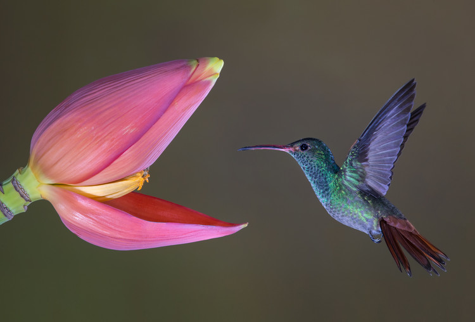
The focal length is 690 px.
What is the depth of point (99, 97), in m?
0.23
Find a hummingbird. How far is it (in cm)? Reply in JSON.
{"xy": [370, 180], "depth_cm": 30.0}
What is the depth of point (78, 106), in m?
0.23
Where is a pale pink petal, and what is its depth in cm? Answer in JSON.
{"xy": [132, 226], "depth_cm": 23.2}
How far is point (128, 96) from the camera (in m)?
0.23
